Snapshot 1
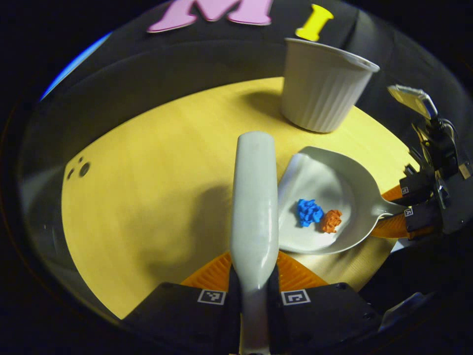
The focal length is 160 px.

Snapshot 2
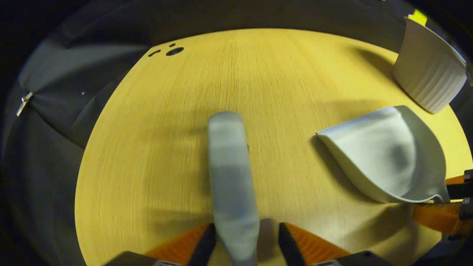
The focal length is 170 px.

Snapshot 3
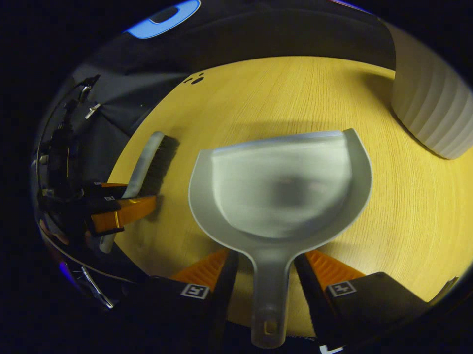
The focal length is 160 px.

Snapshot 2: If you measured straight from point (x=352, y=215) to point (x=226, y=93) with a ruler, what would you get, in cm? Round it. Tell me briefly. Roughly 25 cm in a straight line.
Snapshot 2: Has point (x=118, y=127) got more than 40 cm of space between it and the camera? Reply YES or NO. NO
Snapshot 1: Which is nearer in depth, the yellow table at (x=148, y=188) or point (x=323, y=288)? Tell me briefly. Point (x=323, y=288) is closer.
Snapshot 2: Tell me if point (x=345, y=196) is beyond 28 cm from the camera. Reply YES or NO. NO
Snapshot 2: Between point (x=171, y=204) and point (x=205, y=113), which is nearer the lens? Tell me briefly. Pretty sure it's point (x=171, y=204).
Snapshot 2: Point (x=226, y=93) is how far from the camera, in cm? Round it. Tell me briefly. The depth is 25 cm.
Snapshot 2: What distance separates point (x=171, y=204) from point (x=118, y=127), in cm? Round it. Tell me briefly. Just about 19 cm.
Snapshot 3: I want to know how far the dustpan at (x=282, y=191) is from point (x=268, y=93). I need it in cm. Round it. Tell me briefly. Roughly 23 cm in a straight line.
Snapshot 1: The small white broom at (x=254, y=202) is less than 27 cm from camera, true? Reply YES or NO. YES
